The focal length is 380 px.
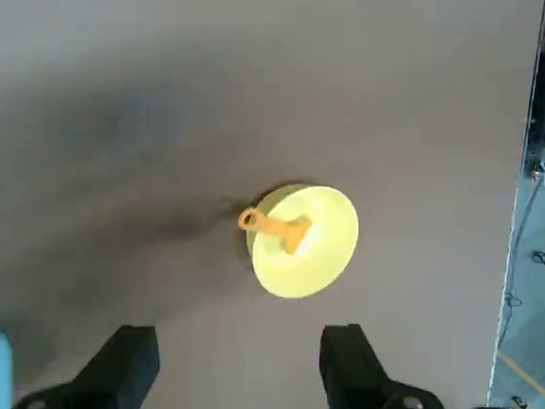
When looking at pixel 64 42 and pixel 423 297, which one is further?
pixel 423 297

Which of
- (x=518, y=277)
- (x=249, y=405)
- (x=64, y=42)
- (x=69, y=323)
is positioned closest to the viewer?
(x=64, y=42)

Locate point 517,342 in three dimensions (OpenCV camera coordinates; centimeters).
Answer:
(150.6, 85.1, 231.8)

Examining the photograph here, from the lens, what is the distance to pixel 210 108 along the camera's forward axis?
33.2cm

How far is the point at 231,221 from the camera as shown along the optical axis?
1.237 feet

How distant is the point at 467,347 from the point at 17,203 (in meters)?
0.717

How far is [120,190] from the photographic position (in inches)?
12.63

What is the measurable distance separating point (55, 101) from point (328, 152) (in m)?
0.251

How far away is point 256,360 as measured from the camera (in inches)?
17.97

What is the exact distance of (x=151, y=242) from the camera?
0.348 meters

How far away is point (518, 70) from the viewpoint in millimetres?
480

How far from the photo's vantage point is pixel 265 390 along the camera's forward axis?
483 mm

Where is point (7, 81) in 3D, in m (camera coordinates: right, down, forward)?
(-0.186, -0.086, 0.263)

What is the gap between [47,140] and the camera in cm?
28.5

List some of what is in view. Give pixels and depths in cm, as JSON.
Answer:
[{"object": "small yellow round bowl", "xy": [304, 240], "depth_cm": 41.9}, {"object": "orange handled utensil", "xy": [273, 225], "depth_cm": 35.6}]

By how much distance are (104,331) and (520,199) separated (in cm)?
197.5

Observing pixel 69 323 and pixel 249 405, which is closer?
pixel 69 323

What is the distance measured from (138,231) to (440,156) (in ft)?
1.196
